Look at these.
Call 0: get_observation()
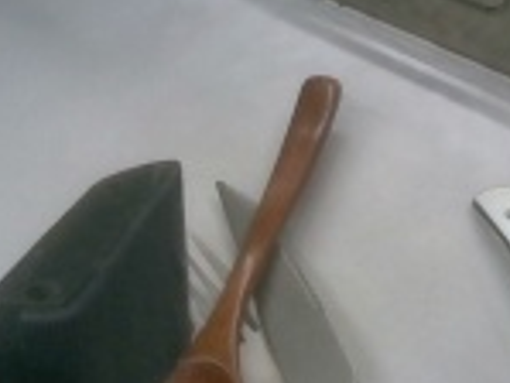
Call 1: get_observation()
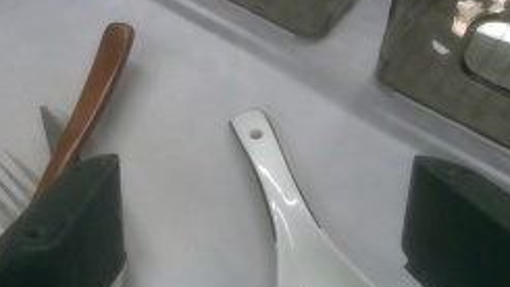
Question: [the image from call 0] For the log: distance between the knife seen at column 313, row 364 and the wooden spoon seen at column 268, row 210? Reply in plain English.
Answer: It's about 5.6 cm.

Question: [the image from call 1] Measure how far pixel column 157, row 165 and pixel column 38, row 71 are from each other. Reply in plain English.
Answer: Best guess: 9.5 cm.

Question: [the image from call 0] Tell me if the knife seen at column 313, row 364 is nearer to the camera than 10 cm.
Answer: No

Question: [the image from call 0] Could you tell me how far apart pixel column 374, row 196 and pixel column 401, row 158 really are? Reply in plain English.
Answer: I'd say 2.1 cm.

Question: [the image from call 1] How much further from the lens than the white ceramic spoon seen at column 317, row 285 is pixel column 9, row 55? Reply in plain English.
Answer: My estimate is 8.2 cm.

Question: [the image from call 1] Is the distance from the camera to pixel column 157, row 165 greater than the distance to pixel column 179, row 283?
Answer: Yes

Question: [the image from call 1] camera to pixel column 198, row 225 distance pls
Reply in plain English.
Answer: The depth is 19.2 cm.

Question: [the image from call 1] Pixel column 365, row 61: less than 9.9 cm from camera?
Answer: No

